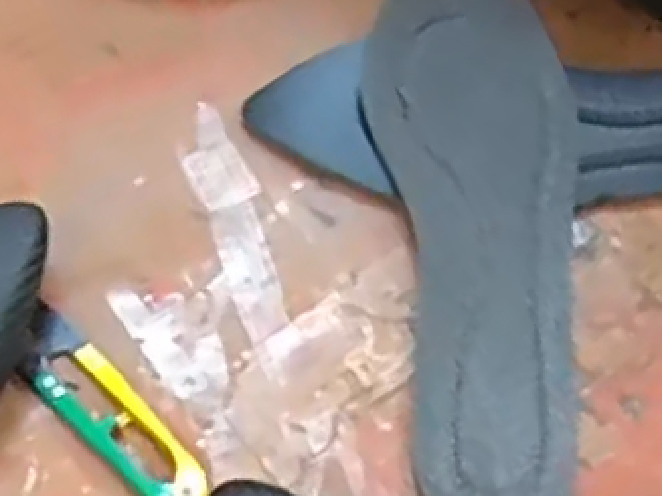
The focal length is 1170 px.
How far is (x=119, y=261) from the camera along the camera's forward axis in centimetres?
42.3

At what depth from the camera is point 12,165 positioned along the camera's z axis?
1.438ft

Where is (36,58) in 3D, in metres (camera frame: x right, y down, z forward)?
(-0.119, -0.077, 0.465)

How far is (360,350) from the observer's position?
0.410 metres

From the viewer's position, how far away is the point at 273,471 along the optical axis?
0.385 meters

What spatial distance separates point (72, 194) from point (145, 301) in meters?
0.054

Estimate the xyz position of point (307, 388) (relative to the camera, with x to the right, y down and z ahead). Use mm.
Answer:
(-8, 47, 401)

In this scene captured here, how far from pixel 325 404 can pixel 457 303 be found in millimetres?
59

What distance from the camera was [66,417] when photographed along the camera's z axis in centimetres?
38.6

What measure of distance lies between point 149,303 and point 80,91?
0.329 ft

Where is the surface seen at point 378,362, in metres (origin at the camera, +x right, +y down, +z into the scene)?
(0.016, 0.039, 0.407)

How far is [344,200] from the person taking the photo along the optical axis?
44.1 cm

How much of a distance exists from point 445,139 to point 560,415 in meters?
0.114

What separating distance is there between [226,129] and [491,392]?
0.147m

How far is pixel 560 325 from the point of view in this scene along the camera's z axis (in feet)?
1.347

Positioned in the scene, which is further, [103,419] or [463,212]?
[463,212]

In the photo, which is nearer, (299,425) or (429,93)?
(299,425)

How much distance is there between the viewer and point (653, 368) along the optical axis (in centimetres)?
40.8

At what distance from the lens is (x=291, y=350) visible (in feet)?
1.340

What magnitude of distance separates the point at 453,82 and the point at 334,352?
11.7 centimetres
